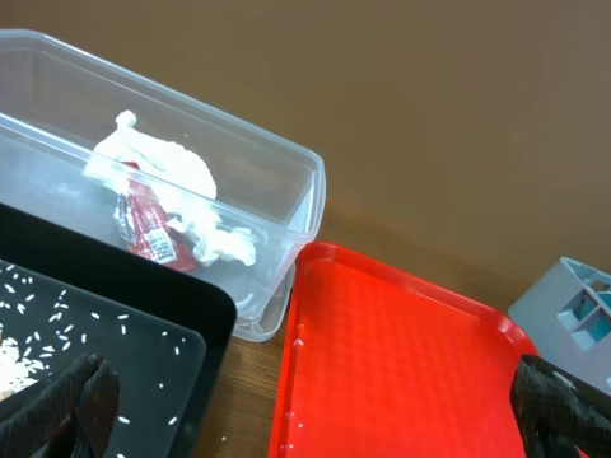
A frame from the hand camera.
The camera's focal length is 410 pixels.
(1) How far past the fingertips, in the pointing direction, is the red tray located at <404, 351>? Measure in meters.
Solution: About 0.233 meters.
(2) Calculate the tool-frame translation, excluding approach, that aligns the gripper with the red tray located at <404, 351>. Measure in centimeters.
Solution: The gripper should go 8.5 centimeters to the right and 20.6 centimeters down.
